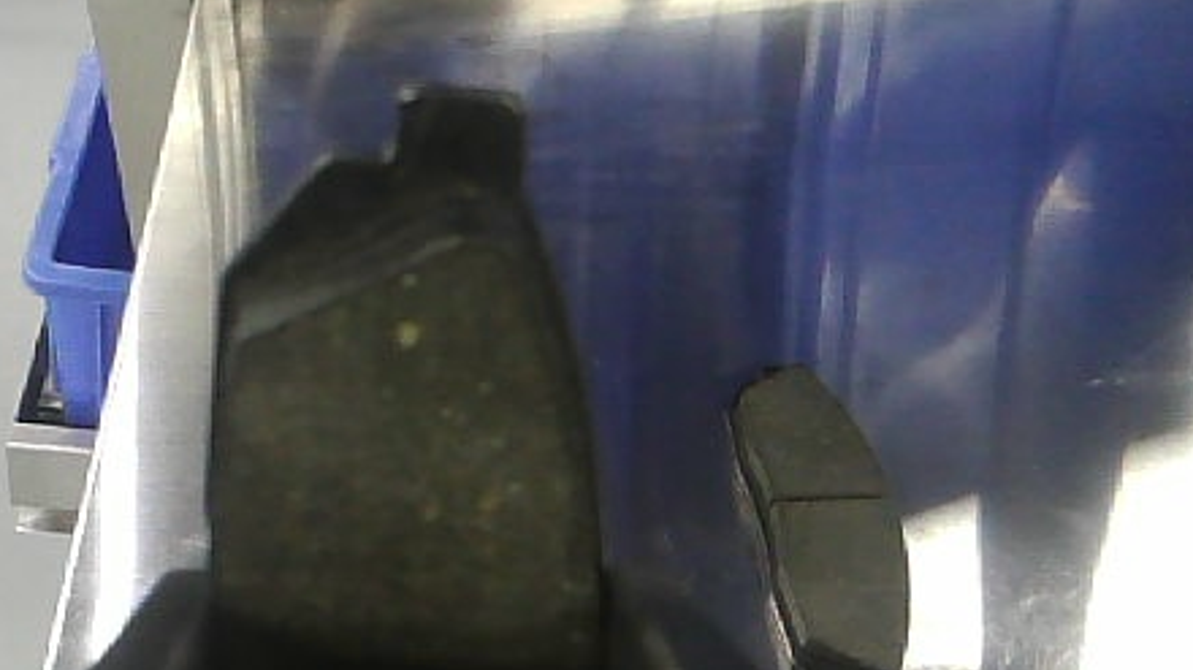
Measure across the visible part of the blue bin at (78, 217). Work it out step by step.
Physical size ≈ 24.4 cm
Edges: (78, 66), (78, 424)
Size in the image = 424 − 66 = 358 px
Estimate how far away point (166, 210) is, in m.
0.475
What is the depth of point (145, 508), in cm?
37.2
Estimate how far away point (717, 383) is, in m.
0.407
